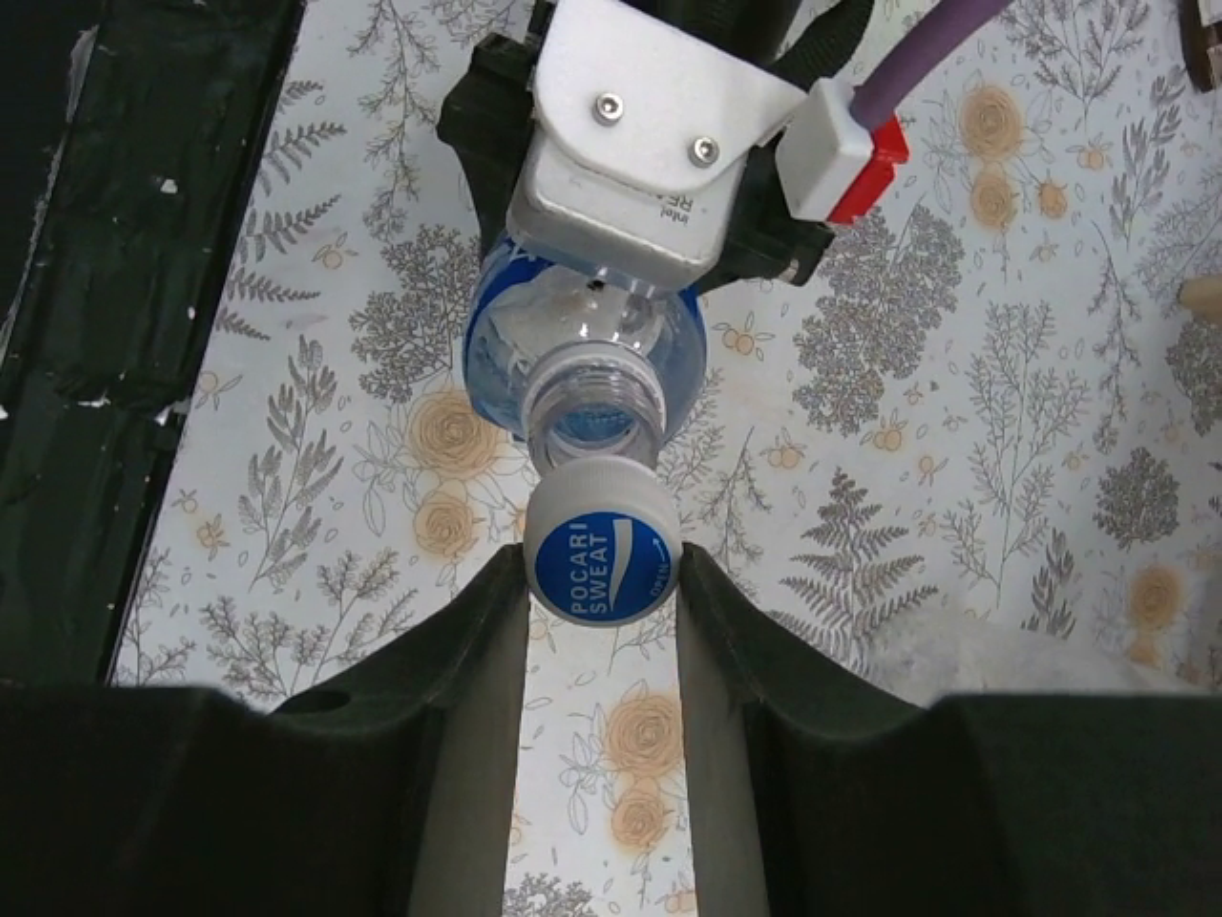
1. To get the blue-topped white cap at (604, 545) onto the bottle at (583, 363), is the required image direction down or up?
up
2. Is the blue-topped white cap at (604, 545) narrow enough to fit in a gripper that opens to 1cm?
no
